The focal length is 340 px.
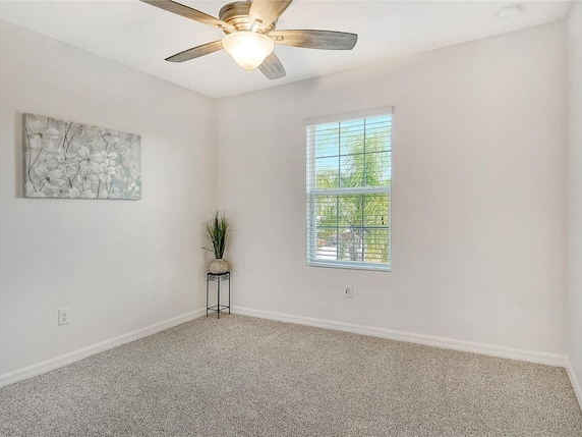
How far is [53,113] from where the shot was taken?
2588 millimetres

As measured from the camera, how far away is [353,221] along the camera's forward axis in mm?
3230

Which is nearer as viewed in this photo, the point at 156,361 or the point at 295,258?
the point at 156,361

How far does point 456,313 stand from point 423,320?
27 centimetres

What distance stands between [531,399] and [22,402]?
3.02m

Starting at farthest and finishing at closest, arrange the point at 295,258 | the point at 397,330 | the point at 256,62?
the point at 295,258 → the point at 397,330 → the point at 256,62

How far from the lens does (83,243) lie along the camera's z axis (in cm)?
277

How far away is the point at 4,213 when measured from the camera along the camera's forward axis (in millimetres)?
2327

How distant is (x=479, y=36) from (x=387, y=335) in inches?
99.3

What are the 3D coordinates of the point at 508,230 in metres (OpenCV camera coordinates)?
(1.63, 0.09, 2.51)

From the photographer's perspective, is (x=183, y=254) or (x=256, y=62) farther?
(x=183, y=254)

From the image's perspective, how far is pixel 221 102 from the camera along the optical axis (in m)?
3.98

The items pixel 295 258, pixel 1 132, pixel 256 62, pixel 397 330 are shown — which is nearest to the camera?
pixel 256 62

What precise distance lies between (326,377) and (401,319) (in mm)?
981

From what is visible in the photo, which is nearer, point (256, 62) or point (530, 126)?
point (256, 62)

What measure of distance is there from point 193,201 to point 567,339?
11.3ft

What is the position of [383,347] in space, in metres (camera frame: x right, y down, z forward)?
(0.76, 1.06, 2.77)

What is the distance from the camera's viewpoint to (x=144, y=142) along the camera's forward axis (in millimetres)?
3240

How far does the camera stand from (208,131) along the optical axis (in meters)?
3.90

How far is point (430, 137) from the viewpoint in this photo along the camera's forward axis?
9.13 feet

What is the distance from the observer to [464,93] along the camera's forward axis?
8.68ft

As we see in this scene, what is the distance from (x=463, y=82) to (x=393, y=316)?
2.01 meters

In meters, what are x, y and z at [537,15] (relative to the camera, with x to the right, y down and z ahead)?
(1.68, -1.38, 2.27)
